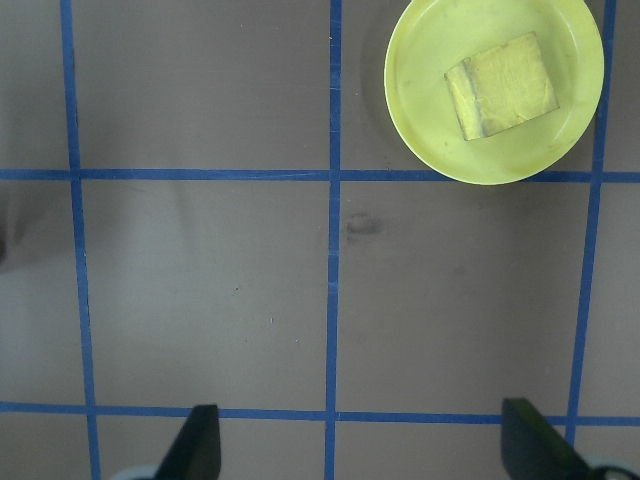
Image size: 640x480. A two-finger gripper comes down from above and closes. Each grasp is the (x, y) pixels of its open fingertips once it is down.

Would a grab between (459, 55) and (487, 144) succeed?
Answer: Yes

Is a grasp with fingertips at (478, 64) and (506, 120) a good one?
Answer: No

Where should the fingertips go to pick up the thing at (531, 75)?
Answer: [[486, 45], [505, 135]]

